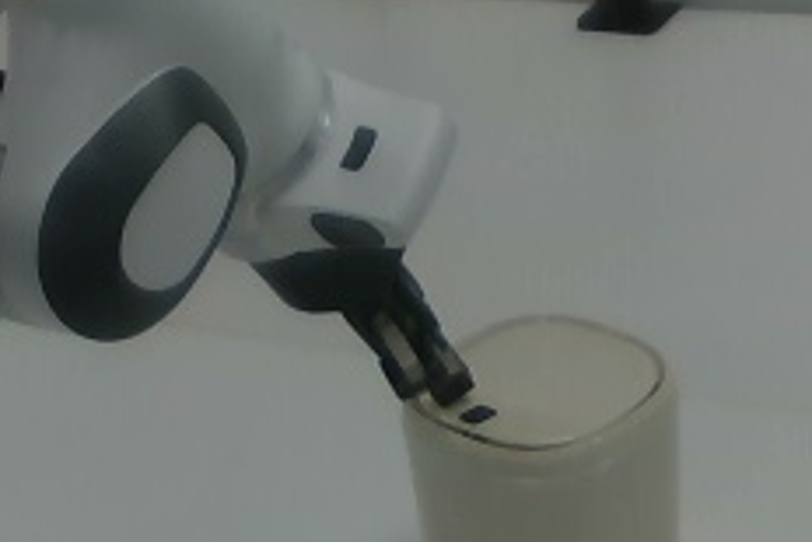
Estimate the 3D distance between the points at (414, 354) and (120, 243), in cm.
21.6
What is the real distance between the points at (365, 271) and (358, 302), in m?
0.018
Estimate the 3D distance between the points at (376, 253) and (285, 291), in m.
0.046
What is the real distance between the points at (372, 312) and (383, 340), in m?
0.019
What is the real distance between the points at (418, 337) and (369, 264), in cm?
8.3
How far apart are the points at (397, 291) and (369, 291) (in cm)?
3.6
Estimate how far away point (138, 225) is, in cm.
82.1
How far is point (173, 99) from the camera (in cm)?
82.9
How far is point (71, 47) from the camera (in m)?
0.816
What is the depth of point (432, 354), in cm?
99.3
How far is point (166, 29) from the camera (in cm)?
83.0
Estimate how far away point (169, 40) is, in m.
0.833
